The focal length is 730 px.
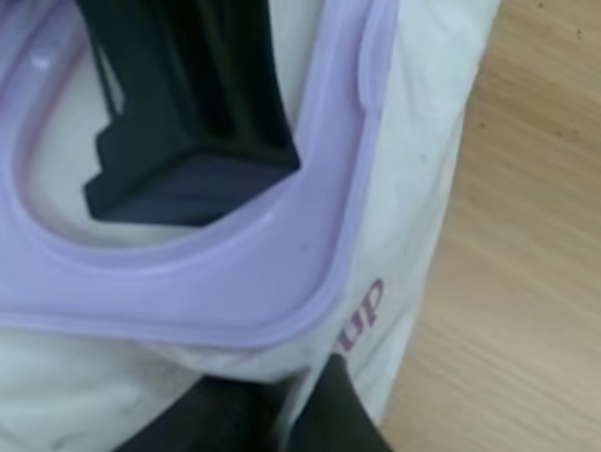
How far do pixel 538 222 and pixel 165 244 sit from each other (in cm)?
13.6

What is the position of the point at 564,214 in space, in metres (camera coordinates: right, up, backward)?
(0.080, 0.003, -0.215)

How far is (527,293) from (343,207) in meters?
0.109

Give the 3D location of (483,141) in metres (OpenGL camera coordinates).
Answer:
(0.058, 0.027, -0.228)

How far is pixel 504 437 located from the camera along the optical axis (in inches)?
6.94

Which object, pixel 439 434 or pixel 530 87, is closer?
pixel 439 434

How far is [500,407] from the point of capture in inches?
7.10

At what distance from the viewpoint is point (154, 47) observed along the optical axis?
0.321ft

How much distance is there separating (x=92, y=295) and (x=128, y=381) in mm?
17

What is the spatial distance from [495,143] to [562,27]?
6.6 centimetres

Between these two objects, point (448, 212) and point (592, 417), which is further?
point (448, 212)

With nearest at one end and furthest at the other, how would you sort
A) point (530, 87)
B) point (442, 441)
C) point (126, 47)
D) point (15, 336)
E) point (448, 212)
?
1. point (126, 47)
2. point (15, 336)
3. point (442, 441)
4. point (448, 212)
5. point (530, 87)

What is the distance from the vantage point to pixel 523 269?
0.203 m

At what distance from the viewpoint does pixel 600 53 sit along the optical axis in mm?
255

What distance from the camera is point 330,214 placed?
10.9 cm

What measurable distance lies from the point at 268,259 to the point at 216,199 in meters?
0.012

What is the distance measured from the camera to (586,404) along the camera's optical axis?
18.3 centimetres

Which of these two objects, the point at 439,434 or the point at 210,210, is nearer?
the point at 210,210

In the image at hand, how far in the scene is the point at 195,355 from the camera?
0.365 ft

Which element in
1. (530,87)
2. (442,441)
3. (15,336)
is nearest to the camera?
(15,336)

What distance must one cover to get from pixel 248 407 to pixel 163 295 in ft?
0.068

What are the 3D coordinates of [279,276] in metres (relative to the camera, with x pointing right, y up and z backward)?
(-0.003, -0.007, -0.106)

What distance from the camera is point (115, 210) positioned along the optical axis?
0.366ft
